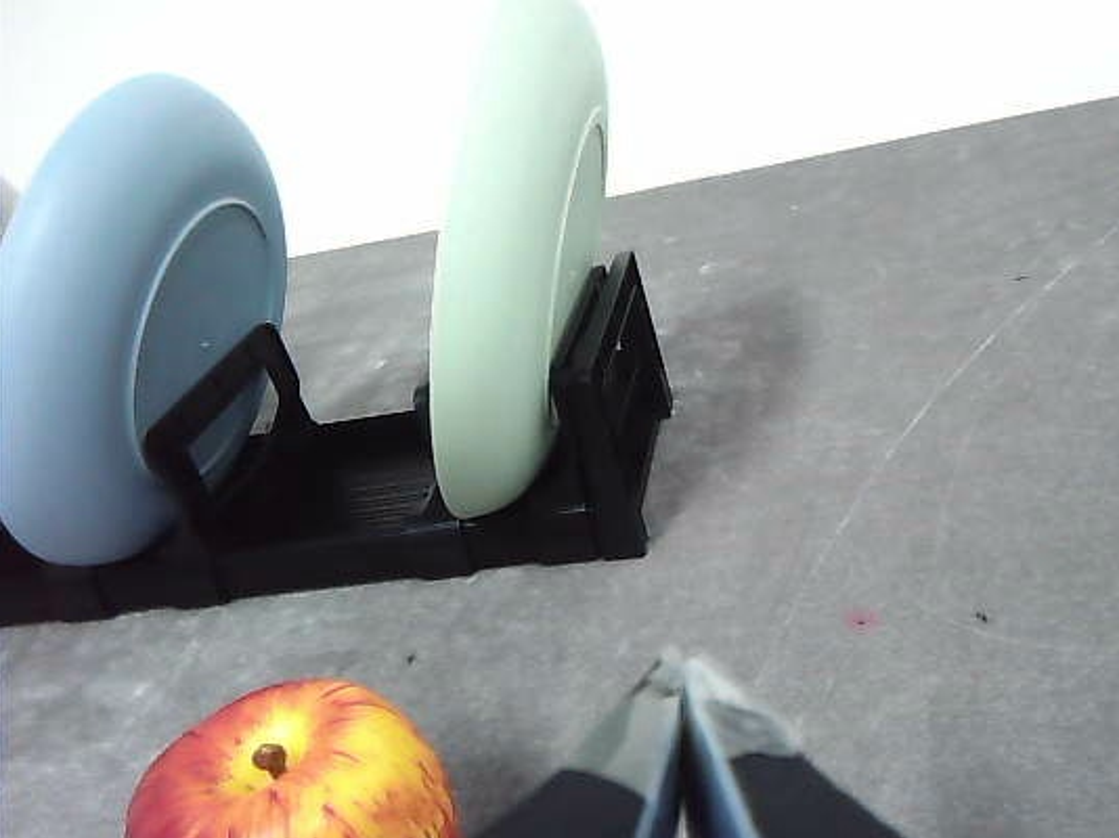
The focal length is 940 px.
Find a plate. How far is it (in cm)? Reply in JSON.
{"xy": [145, 250], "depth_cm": 32.2}
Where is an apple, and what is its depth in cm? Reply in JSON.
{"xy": [302, 774], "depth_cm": 21.1}
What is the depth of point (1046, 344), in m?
0.419
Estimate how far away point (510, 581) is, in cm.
36.4
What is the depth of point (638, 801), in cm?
8.9
